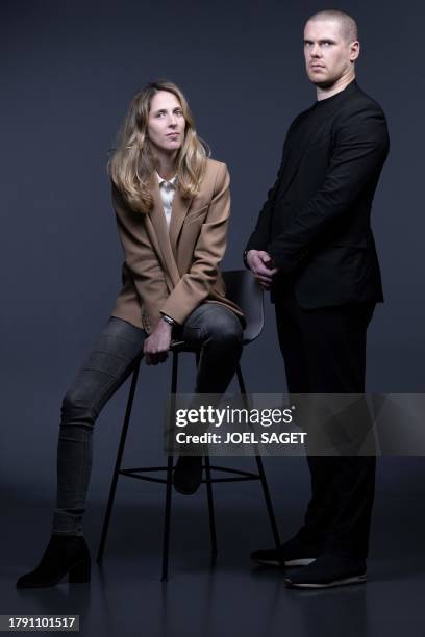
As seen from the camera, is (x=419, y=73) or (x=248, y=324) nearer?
(x=248, y=324)

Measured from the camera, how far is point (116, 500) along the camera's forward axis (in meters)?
5.27

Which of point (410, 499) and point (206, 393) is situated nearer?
point (206, 393)

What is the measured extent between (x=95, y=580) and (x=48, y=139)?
2.84m

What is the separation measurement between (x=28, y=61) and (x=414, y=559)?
332 cm

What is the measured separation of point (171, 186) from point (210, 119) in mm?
1952

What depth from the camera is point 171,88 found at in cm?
400

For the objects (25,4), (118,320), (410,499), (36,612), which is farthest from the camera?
(25,4)

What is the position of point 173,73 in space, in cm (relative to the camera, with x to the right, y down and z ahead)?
(-19, -122, 593)

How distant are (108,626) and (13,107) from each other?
136 inches

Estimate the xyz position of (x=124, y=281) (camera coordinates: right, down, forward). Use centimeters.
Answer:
(-30, -13, 409)

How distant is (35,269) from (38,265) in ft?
0.07

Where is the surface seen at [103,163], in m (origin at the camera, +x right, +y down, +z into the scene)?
(-0.54, -0.77, 5.95)

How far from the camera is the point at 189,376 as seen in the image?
5.89 metres

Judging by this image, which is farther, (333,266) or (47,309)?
(47,309)

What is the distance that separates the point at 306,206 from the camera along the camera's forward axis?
380 cm

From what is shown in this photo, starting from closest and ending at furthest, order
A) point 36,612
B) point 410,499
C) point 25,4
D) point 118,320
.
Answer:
point 36,612, point 118,320, point 410,499, point 25,4

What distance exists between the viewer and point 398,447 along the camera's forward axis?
507 cm

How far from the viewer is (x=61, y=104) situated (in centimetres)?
601

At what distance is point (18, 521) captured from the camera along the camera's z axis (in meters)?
4.77

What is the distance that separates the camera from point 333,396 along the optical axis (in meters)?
3.85

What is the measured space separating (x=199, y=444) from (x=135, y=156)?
38.8 inches

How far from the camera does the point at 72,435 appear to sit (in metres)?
3.72
